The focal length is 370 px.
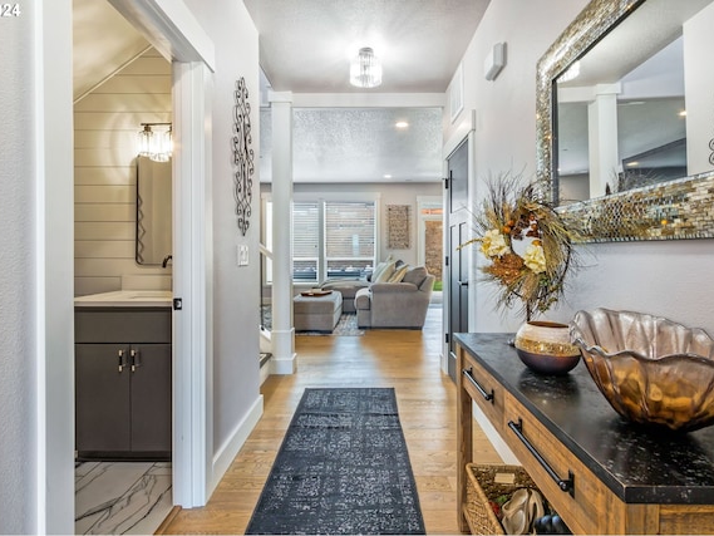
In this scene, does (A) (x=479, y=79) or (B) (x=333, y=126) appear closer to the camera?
(A) (x=479, y=79)

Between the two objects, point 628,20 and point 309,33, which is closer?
point 628,20

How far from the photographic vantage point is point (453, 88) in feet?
10.9

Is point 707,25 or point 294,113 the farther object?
point 294,113

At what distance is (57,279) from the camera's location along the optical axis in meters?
0.90

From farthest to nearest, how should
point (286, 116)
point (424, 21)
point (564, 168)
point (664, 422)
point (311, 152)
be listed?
point (311, 152)
point (286, 116)
point (424, 21)
point (564, 168)
point (664, 422)

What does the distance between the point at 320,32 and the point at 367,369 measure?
9.66ft

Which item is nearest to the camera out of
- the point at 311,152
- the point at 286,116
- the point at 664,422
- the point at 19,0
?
the point at 664,422

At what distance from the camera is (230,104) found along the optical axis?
6.96 feet

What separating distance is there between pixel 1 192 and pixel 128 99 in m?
2.14

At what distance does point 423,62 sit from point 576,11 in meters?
1.86

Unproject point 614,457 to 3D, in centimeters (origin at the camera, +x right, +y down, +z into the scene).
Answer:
(45, 33, 64)

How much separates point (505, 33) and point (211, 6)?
160 cm

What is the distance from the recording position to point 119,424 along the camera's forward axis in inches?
80.6

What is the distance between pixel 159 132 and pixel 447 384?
116 inches

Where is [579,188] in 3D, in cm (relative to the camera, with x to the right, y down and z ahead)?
(82, -29, 137)

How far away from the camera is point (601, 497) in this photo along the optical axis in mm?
634

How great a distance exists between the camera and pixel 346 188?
8.49 meters

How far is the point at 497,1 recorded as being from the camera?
2237 mm

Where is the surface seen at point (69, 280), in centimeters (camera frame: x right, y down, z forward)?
(-71, 3, 95)

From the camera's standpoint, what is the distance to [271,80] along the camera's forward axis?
3475 mm

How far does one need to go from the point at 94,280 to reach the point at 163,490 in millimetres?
1477

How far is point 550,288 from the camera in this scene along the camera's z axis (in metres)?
1.40
